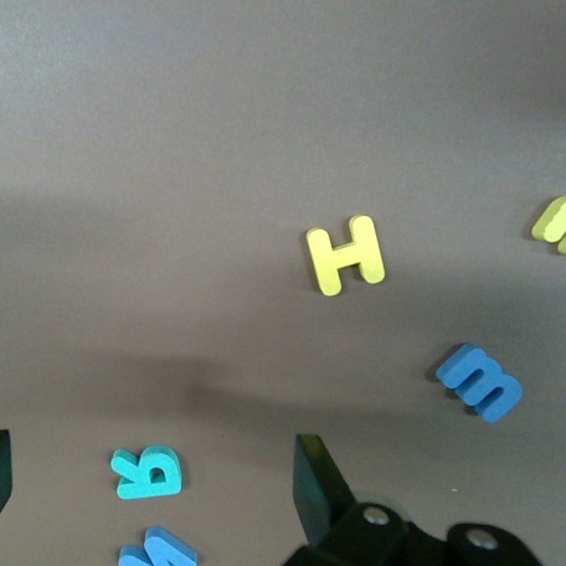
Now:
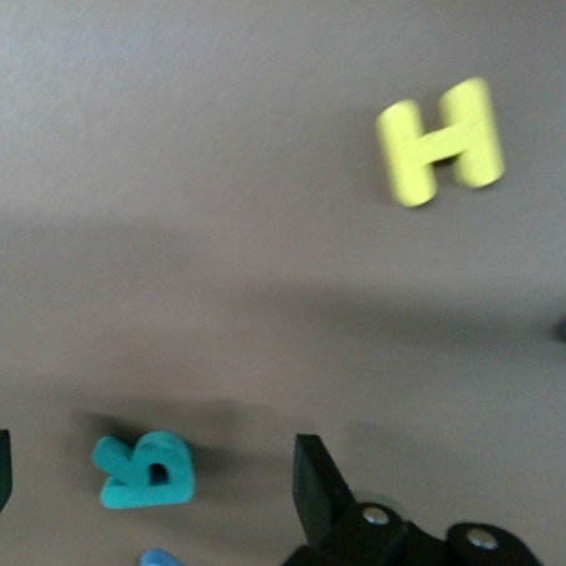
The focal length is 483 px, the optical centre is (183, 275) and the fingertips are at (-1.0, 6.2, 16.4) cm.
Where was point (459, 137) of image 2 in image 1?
[357, 252]
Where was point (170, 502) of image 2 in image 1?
[166, 493]
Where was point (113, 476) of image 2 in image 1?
[125, 476]
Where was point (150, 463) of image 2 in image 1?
[151, 468]
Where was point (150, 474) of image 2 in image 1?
[151, 475]
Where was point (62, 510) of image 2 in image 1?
[88, 500]
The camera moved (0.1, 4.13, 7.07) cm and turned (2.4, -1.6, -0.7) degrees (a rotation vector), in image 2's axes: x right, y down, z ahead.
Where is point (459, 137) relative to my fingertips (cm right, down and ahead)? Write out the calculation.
In image 1: (357, 252)
Lens distortion: small
Corrected for the turn = (357, 252) rotated by (-2.4, 1.6, 0.7) degrees = (372, 274)
Parallax in y = 274 - 137 = 137 px
Pixels from centre = 274 - 275 = -1 px
Depth = (focal length * move down - pixels from centre * move ahead) / parallax = (483 * 4.13 - (-1) * 7.07) / 137 = (1994.79 - (-7.07)) / 137 = 2001.86 / 137 = 14.6 cm
Right of the camera = (x - centre x) * depth / focal length = (459 - 183) * 14.6 / 483 = 8.3 cm
Down from the camera = (y - centre y) * depth / focal length = (137 - 275) * 14.6 / 483 = -4.2 cm
Offset = (right, down, depth) - fingertips = (8.3, -4.2, 14.6) - (-1.0, 6.2, 16.4) = (9.3, -10.4, -1.8) cm
Between the fingers? no
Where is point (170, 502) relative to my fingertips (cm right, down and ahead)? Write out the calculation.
In image 1: (166, 493)
Lens distortion: small
Corrected for the turn = (166, 493) rotated by (-2.4, 1.6, 0.7) degrees = (176, 518)
Parallax in y = 518 - 502 = 16 px
Pixels from centre = 518 - 275 = 243 px
Depth = (focal length * move down - pixels from centre * move ahead) / parallax = (483 * 4.13 - 243 * 7.07) / 16 = (1994.79 - 1718.01) / 16 = 276.78 / 16 = 17.3 cm
Right of the camera = (x - centre x) * depth / focal length = (170 - 183) * 17.3 / 483 = -0.5 cm
Down from the camera = (y - centre y) * depth / focal length = (502 - 275) * 17.3 / 483 = 8.1 cm
Offset = (right, down, depth) - fingertips = (-0.5, 8.1, 17.3) - (-1.0, 6.2, 16.4) = (0.5, 1.9, 0.9) cm
Between the fingers? no
